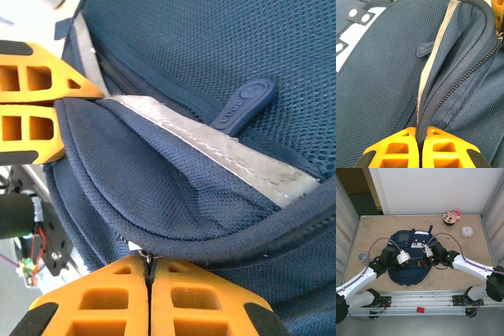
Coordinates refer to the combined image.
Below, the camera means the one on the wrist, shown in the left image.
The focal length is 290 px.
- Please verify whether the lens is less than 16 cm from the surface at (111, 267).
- Yep
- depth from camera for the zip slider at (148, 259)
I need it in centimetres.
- 8.7 cm
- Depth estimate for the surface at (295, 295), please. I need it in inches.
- 3.5 in
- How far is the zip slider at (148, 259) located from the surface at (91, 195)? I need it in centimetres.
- 2.7 cm
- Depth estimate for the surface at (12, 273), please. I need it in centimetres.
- 46.3 cm
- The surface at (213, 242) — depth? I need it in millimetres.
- 77 mm
